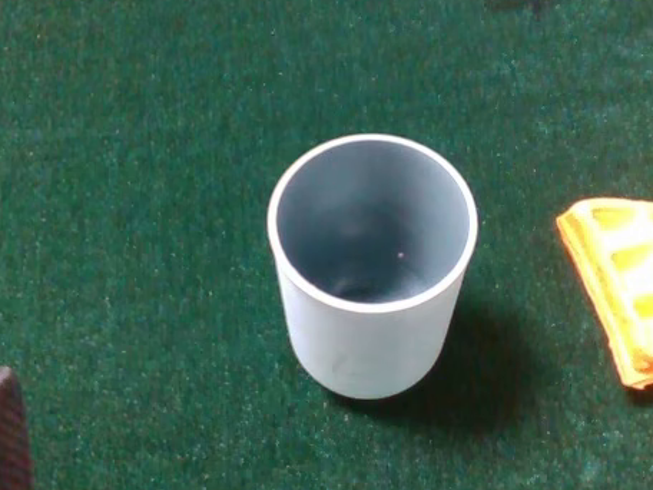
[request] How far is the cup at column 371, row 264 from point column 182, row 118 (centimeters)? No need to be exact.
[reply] around 14 centimeters
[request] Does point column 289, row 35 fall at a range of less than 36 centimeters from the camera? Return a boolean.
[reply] false
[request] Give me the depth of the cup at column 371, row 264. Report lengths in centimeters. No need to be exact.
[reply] around 38 centimeters
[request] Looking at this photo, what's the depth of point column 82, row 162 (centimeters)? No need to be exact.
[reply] around 44 centimeters
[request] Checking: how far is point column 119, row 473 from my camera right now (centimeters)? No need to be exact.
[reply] around 36 centimeters
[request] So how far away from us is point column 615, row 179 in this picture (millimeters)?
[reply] around 428 millimeters
